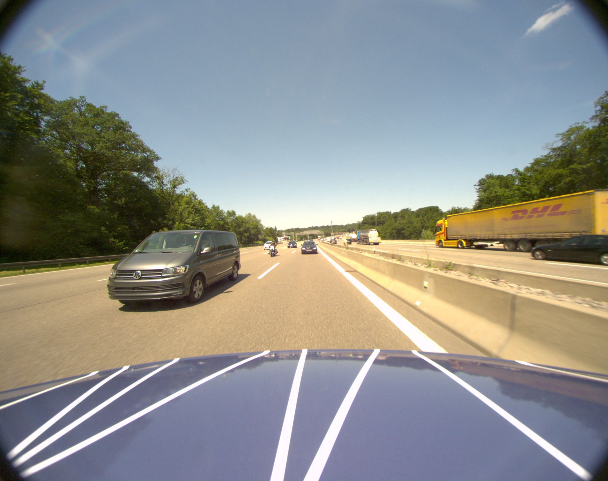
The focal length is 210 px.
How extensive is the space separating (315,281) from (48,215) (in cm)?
3673

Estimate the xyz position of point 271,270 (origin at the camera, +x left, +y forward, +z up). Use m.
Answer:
(1.90, 12.03, -1.53)

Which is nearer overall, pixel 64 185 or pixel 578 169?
pixel 64 185

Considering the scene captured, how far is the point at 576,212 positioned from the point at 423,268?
15198 mm

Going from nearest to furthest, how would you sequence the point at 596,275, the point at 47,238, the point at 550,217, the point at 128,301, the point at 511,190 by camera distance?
the point at 128,301 → the point at 596,275 → the point at 550,217 → the point at 47,238 → the point at 511,190

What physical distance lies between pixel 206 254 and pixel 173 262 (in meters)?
0.83

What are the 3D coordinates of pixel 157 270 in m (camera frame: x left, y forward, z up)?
(3.40, 4.91, -0.64)

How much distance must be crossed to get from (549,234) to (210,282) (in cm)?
2215

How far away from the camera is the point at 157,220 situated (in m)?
44.7

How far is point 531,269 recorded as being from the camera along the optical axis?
9763mm

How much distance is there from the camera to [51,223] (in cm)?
2364

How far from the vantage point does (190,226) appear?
4473 centimetres

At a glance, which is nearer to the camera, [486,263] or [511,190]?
[486,263]

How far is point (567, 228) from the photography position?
14.1 metres

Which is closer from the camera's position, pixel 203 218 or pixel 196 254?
pixel 196 254

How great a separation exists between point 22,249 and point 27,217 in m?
5.02

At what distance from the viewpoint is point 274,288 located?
7.46 metres

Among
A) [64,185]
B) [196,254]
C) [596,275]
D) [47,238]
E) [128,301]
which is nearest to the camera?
[128,301]

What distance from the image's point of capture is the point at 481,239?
2227cm

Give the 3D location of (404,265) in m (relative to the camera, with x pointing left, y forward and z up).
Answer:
(-3.62, 7.82, -0.84)

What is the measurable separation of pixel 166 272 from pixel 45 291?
25.5 ft

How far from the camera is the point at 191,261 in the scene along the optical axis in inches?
215

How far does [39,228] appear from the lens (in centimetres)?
2629
